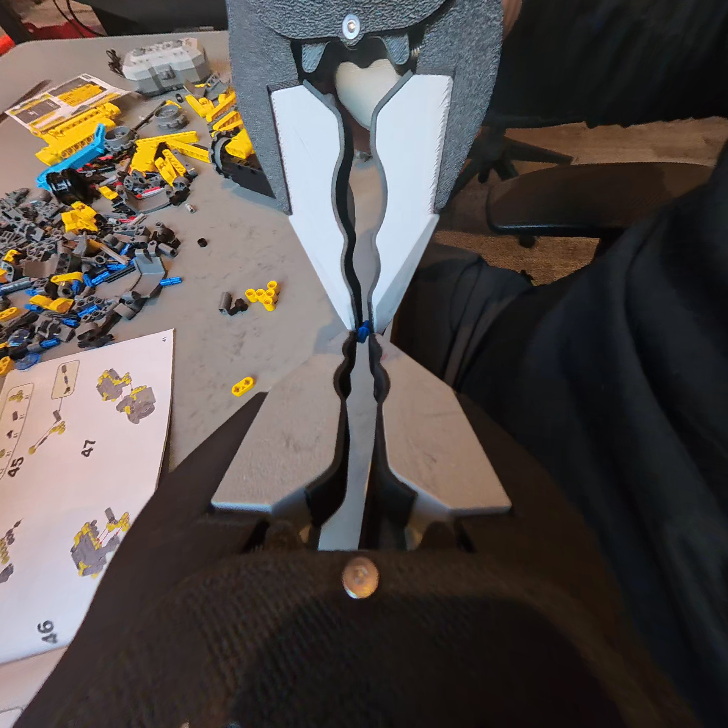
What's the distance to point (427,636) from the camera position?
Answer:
Around 4.4cm
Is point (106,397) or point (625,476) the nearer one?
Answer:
Point (625,476)
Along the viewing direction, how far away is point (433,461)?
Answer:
Around 7.4cm
